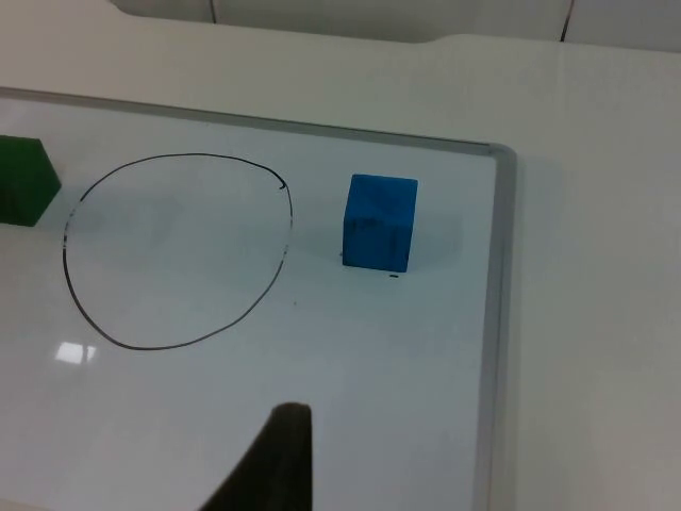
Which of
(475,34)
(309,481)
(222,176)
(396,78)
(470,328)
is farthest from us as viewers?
(475,34)

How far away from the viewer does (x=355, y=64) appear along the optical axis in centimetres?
67.5

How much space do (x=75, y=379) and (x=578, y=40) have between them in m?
0.598

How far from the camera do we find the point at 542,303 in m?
0.468

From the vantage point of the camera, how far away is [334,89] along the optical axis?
0.645 metres

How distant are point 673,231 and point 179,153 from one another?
41.4 centimetres

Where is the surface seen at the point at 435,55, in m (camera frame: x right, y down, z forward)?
(0.101, -0.229, 0.683)

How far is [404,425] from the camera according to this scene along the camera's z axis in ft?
1.319

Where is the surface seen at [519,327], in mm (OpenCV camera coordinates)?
(126, 37, 454)

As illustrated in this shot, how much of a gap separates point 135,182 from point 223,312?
0.543 feet

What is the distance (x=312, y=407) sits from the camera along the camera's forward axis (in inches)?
16.18

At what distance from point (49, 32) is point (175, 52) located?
15.2cm

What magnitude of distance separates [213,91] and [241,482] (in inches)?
23.89

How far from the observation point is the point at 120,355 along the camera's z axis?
43.9 centimetres

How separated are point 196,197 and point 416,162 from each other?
0.191m

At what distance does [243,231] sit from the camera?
0.513m

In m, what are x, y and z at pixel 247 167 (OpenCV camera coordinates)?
(-0.080, -0.092, 0.563)

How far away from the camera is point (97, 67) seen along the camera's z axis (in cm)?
67.5

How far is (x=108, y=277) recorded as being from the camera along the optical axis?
0.484m

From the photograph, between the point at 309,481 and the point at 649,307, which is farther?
the point at 649,307

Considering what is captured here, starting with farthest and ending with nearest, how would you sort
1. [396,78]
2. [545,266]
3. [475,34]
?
[475,34]
[396,78]
[545,266]

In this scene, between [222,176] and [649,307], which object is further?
[222,176]
